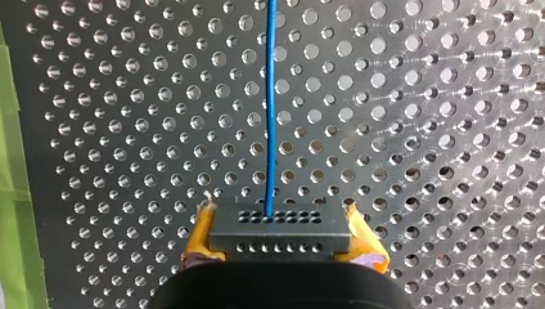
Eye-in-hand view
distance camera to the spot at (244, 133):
0.26 meters.
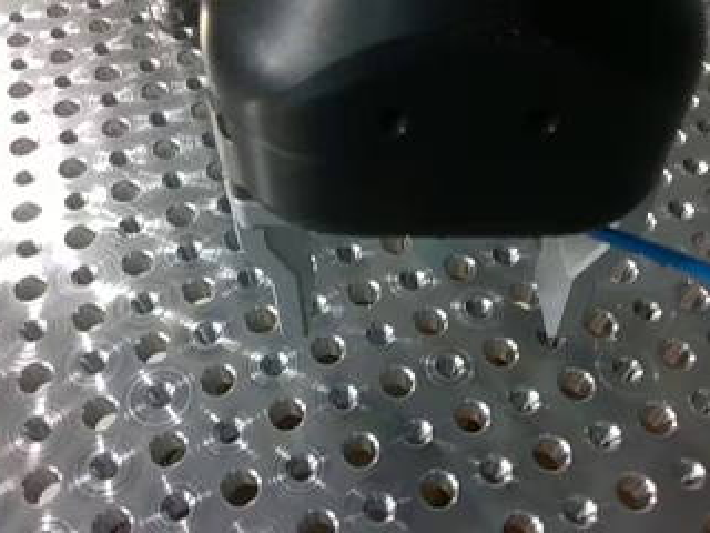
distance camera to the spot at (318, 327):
0.18 meters.
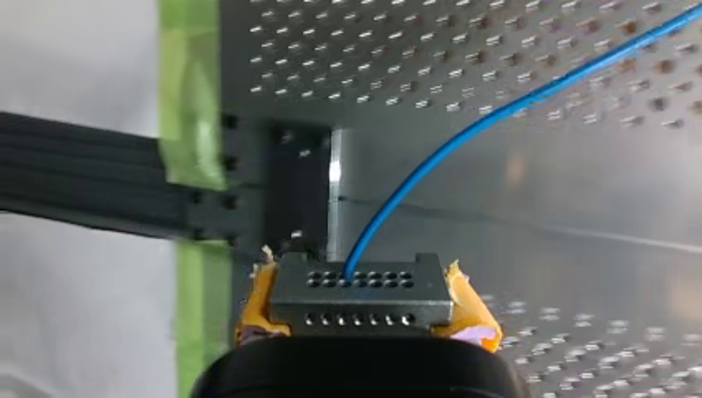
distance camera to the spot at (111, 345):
0.45 meters.
